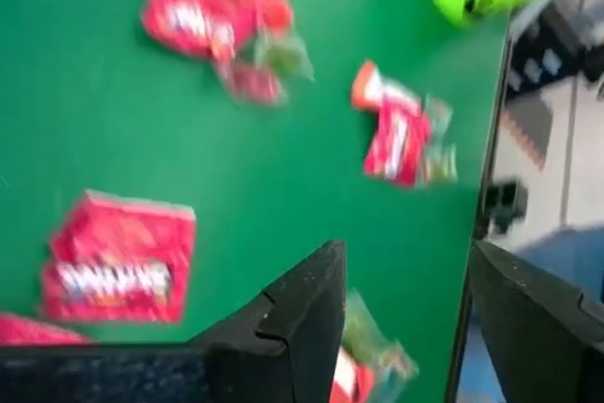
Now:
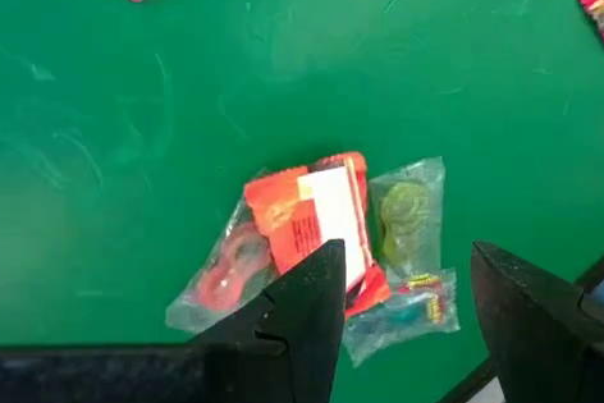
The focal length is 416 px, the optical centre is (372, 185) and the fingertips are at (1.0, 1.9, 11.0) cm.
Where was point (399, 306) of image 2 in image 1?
[382, 378]
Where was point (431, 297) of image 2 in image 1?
[395, 362]
